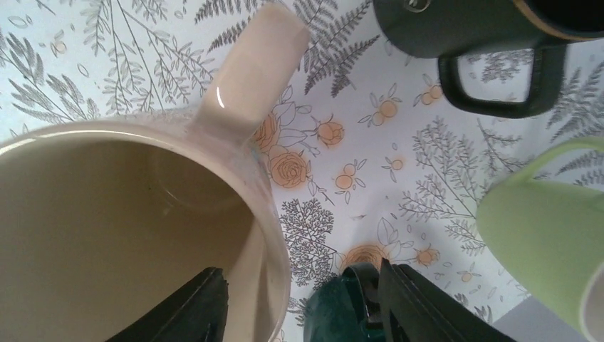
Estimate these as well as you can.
How close are the fingertips to the floral cloth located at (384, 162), distance-wise? In centimeters, please. Format: JSON
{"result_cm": 15.3}
The glossy handle located at (261, 63) — how far ahead of the fingertips along the approach axis? In centimeters, please. Format: JSON
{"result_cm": 1.7}
How far forward, along the gripper's axis, is the pale green cup from the tips of the jaws? In centimeters, please. Format: JSON
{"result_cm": 9.5}
Using the camera on my hand, how far up or down is the glossy handle located at (261, 63) from where I point? In centimeters, please. Format: JSON Count up as positive.
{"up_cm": 6.3}
Is the cream mug left or right of the robot hand? Format: JSON
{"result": "left"}
Would the gripper still be short of the cream mug after advancing 10 centimetres in the direction it points? Format: JSON
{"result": false}
